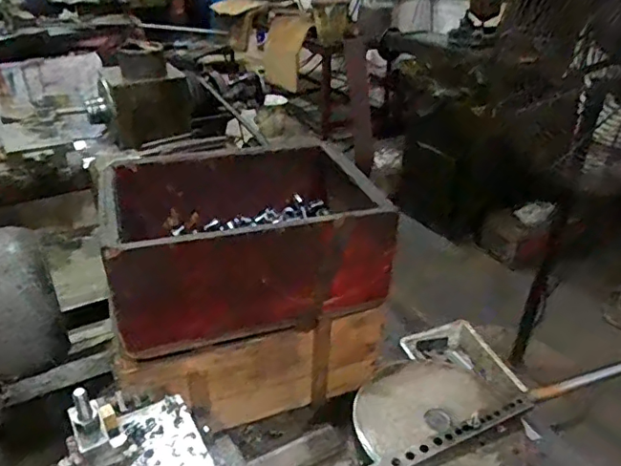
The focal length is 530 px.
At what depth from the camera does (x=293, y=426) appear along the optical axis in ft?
2.503

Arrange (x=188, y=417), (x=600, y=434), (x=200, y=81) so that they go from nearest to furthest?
1. (x=188, y=417)
2. (x=200, y=81)
3. (x=600, y=434)

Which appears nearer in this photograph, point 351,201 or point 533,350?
point 351,201

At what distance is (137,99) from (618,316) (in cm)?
192.4

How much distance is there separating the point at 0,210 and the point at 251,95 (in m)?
0.743

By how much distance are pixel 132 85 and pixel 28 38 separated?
1615 mm

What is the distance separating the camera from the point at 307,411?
2.641 ft

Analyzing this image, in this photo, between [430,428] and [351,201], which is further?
[351,201]

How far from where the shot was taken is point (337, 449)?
0.604m

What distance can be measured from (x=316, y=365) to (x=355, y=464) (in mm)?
181

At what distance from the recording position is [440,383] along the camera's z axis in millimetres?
637

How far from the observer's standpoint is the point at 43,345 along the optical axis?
66.0 centimetres

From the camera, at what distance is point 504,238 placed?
8.112 ft

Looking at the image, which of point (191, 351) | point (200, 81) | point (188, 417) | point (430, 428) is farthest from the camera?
point (200, 81)

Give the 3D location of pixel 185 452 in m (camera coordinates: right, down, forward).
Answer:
(-0.117, 0.205, 0.500)

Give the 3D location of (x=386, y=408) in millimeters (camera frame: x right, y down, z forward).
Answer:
(88, 203, 618)

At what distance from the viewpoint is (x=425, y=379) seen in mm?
643

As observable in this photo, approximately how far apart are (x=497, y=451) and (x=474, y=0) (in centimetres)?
210.2

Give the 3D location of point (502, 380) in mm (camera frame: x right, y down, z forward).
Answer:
(285, 220, 795)

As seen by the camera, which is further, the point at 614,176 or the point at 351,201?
the point at 614,176

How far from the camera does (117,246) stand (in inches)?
22.20

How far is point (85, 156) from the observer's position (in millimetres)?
1274

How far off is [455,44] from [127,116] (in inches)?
60.16
